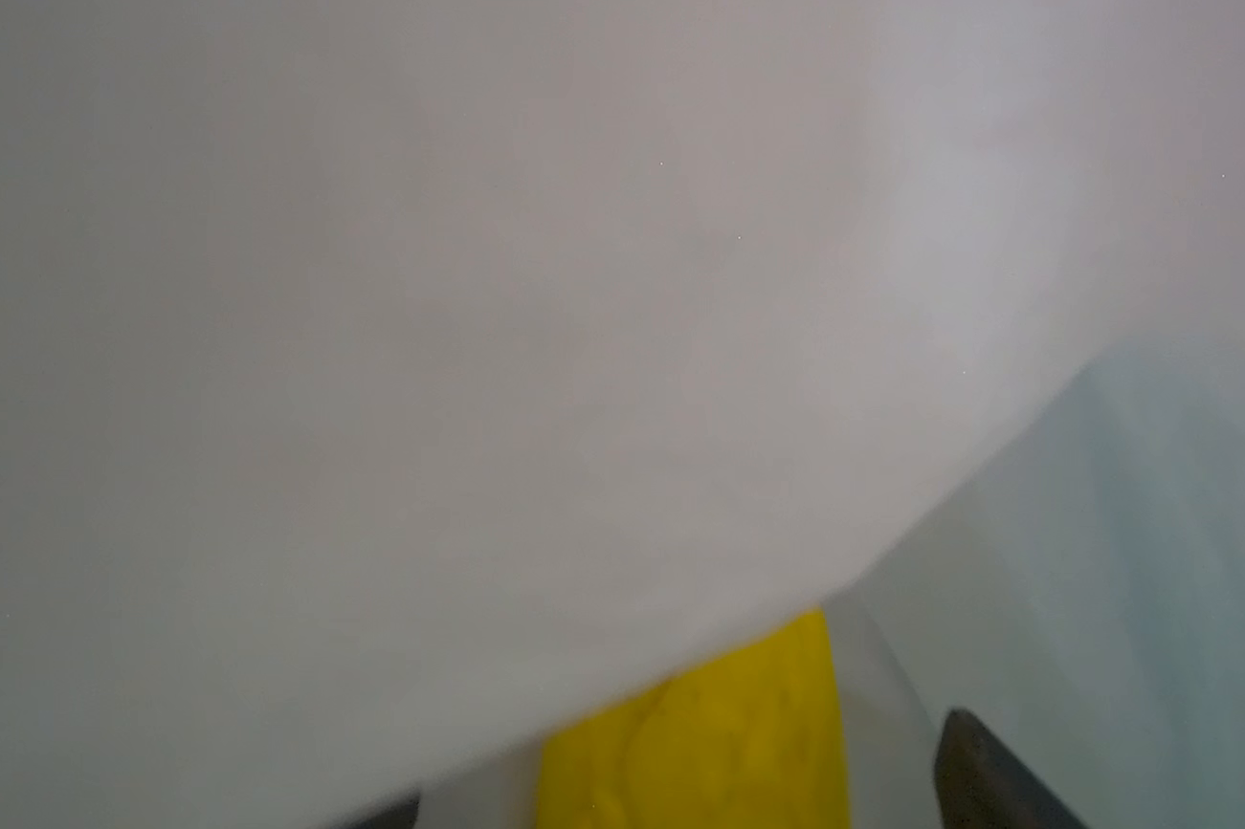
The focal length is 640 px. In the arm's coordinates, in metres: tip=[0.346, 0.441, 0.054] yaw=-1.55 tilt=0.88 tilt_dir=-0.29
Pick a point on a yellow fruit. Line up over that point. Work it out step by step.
Yellow fruit: at (691, 818)
Going straight down, the gripper lands at: (662, 749)
Error right in the image: about 0.004 m
Error up in the image: about -0.008 m
Image right, in the arm's axes = (cos(yaw), sin(yaw)) = (cos(-1.55), sin(-1.55)) = (0.021, -1.000)
Image up, in the arm's axes = (-sin(yaw), cos(yaw)) = (1.000, 0.021)
Move = error right * image right + error up * image up = 0.004 * (0.021, -1.000) + (-0.008) * (1.000, 0.021) = (-0.008, -0.004) m
Target = tip + move = (0.346, 0.441) + (-0.008, -0.004) = (0.338, 0.437) m
Length of the move = sqrt((-0.008)^2 + (-0.004)^2) = 0.009 m
Lined up before moving (within 0.02 m)? 0.009 < 0.02, so yes
